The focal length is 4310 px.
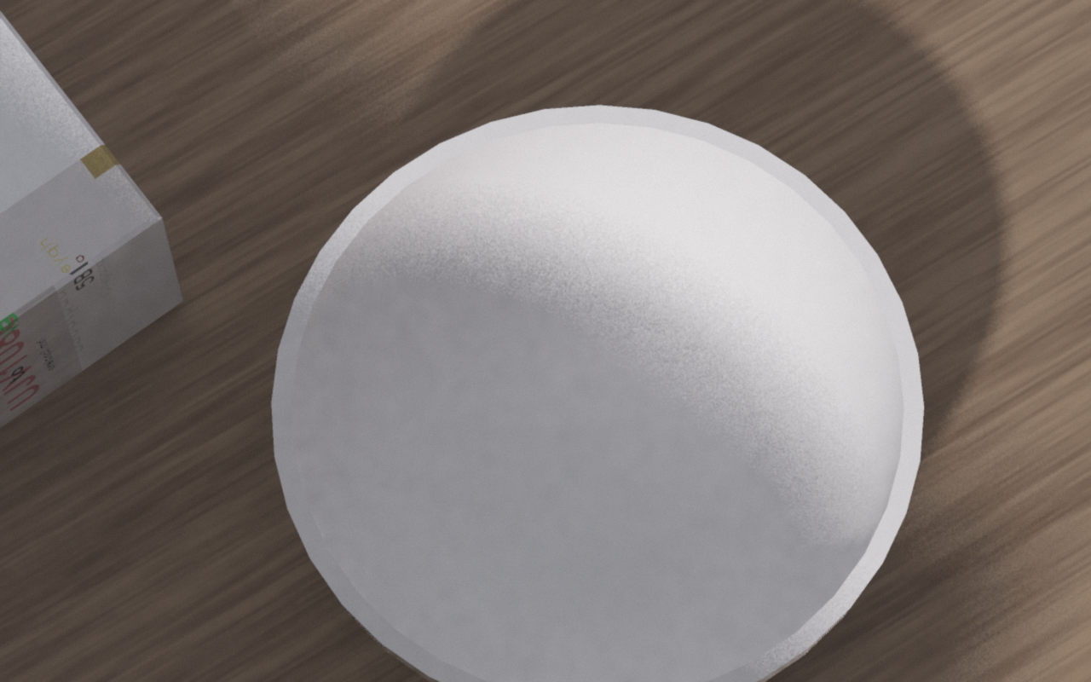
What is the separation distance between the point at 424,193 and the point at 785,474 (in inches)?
2.83

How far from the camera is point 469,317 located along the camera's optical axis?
0.683 m

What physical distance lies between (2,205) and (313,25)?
0.245 ft

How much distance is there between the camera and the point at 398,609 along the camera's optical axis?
65.6 cm

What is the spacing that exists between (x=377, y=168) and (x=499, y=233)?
0.030m

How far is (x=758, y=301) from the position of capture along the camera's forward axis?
26.76 inches

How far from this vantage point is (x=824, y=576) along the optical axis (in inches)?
25.87

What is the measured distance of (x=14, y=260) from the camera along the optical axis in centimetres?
65.5

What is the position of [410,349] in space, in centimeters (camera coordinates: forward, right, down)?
(67.9, -2.1, 0.1)

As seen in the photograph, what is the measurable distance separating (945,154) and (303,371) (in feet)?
0.379

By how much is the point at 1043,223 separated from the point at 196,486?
143 mm

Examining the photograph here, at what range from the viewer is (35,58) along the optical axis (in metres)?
0.668

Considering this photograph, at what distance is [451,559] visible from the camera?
672 mm

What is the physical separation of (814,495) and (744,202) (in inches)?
1.85

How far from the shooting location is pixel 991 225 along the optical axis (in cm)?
69.6

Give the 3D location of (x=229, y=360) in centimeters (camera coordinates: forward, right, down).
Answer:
(68.9, -5.1, 0.3)

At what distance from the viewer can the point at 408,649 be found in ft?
2.091

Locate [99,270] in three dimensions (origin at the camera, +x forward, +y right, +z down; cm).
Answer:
(65.9, -6.8, -1.1)
